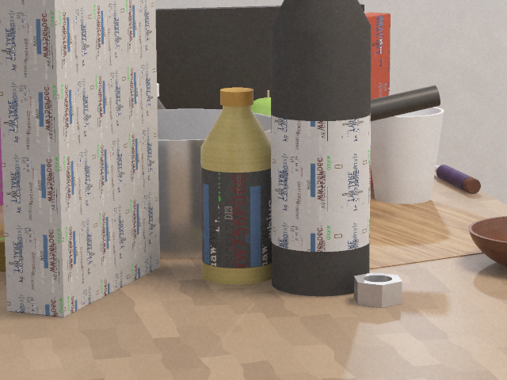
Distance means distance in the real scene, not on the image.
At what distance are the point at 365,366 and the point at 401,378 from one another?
0.04m

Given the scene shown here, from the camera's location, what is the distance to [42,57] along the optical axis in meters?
1.36

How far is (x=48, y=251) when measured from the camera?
139.3 cm

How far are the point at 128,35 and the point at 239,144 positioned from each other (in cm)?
13.8

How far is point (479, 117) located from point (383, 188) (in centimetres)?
291.5

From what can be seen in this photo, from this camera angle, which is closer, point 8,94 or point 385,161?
point 8,94

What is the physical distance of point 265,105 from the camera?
7.140 ft

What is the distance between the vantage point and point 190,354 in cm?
129.5

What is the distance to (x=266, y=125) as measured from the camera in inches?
67.66

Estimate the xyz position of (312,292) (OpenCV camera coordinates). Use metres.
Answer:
(0.052, 0.090, 1.458)

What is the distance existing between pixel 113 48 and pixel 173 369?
0.33m

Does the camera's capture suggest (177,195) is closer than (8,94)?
No

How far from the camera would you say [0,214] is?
1.80 m

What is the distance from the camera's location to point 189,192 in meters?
1.59

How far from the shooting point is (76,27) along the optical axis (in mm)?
1383

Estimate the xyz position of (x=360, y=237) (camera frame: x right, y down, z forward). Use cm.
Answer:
(9.4, 4.1, 146.4)
